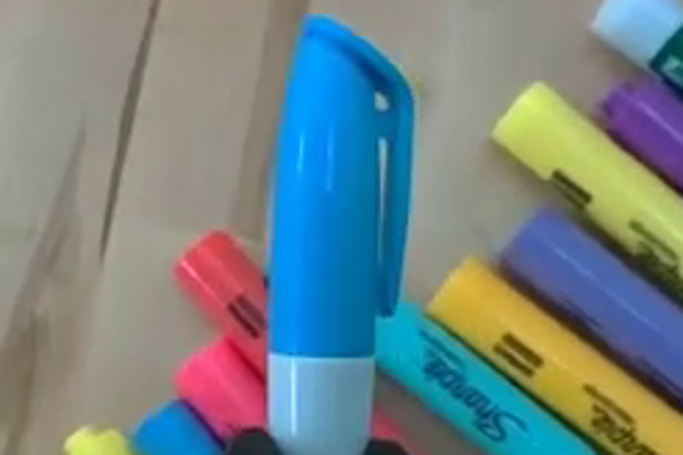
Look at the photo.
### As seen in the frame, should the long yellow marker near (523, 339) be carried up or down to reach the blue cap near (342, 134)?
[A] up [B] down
[A] up

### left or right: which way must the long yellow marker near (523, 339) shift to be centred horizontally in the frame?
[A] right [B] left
[B] left

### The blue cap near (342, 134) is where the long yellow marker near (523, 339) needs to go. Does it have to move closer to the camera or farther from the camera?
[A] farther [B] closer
[B] closer

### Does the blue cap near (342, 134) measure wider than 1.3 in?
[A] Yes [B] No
[B] No

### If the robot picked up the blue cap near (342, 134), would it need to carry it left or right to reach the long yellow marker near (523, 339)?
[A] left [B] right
[B] right

